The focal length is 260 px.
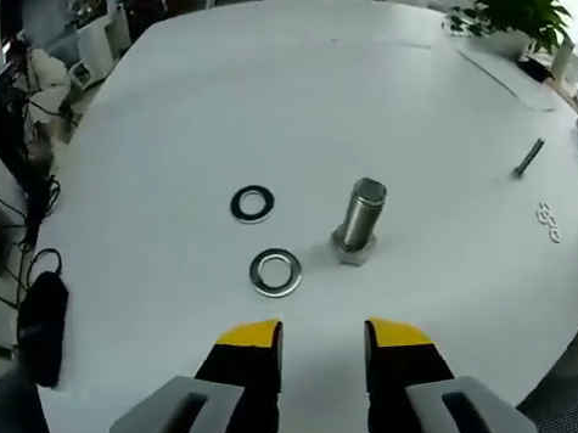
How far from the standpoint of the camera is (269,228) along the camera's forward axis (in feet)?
0.66

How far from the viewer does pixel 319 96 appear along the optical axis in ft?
0.97

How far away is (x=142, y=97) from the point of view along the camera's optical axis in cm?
32.7

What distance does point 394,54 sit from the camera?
39.1 cm

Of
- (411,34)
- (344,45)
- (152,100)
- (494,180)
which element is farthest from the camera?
(411,34)

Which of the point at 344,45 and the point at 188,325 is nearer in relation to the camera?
the point at 188,325

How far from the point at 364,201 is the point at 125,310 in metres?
0.19

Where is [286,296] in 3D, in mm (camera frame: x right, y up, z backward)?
(-2, -54, -171)

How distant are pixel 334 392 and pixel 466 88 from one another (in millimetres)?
485

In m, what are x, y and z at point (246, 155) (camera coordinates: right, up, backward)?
(-0.042, 0.059, -0.243)

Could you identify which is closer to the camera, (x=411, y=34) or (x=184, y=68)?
(x=184, y=68)

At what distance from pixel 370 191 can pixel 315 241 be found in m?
0.07

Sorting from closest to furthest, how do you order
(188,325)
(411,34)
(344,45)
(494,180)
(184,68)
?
1. (188,325)
2. (494,180)
3. (184,68)
4. (344,45)
5. (411,34)

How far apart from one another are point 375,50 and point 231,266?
1.495 ft

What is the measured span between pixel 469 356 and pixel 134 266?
269mm

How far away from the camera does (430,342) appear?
0.08 meters

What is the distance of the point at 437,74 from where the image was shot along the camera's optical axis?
35.2 cm

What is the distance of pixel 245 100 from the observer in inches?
11.70

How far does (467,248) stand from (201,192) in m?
0.24

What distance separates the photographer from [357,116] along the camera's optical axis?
273 mm

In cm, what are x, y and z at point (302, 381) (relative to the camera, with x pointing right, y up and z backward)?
(0.6, -10.4, -13.9)

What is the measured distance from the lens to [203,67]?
0.36m
